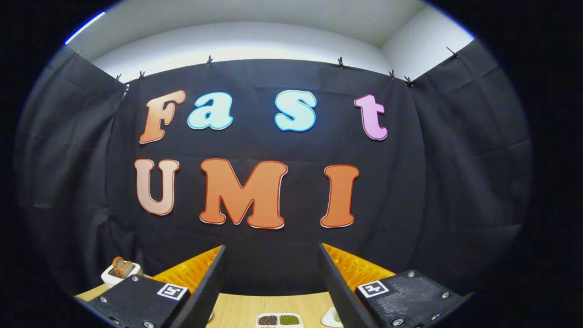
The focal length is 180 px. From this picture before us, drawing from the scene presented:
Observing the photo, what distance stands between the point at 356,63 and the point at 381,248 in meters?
1.496

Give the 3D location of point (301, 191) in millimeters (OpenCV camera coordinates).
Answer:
(38, 122, 681)

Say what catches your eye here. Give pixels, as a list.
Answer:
- white toaster [119,272]
- wooden table [241,320]
- white divided dish [278,324]
- small white dish [332,317]

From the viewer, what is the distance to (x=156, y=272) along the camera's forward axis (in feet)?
1.888

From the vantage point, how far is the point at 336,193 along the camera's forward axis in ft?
2.275

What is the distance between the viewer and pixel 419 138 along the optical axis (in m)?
0.771

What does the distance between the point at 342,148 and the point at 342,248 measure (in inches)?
19.20

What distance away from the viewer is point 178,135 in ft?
2.211

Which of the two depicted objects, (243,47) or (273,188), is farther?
(243,47)

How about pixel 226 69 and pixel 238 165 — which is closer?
pixel 238 165

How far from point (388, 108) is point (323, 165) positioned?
20.79 inches

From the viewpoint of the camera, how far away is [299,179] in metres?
0.688

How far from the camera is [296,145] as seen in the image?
709 mm

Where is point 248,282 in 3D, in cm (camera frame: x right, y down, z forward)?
(-17.3, 59.3, 60.1)

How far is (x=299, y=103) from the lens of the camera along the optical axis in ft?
2.462

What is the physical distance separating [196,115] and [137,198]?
55.3 cm

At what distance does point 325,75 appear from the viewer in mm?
812
